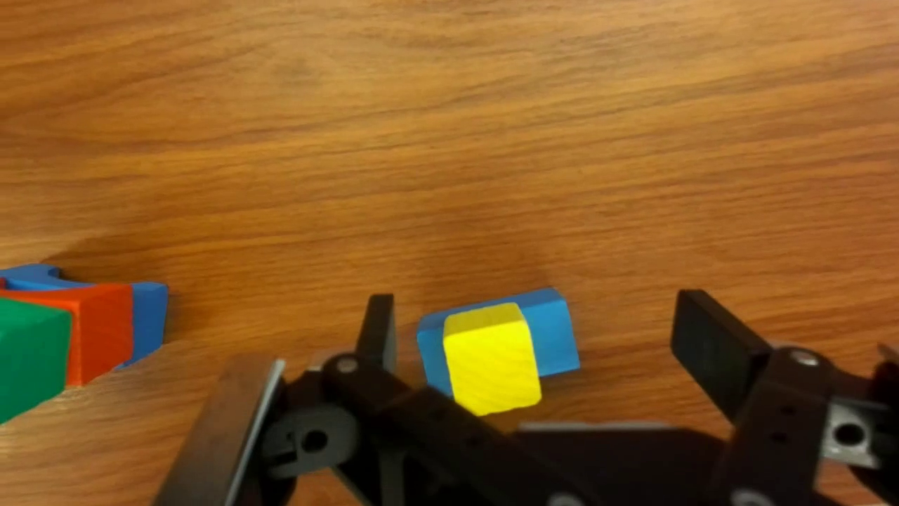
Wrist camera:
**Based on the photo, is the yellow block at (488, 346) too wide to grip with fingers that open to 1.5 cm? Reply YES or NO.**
YES

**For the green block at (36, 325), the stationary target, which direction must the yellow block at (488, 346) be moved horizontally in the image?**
left

